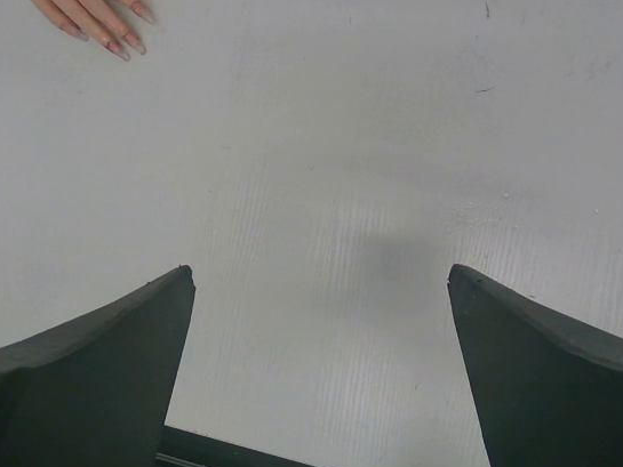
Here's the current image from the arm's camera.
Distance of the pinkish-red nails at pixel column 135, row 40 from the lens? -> 16.9 inches
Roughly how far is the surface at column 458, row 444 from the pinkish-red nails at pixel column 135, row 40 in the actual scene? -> 18.5 inches
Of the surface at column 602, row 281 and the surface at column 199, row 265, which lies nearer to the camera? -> The surface at column 602, row 281
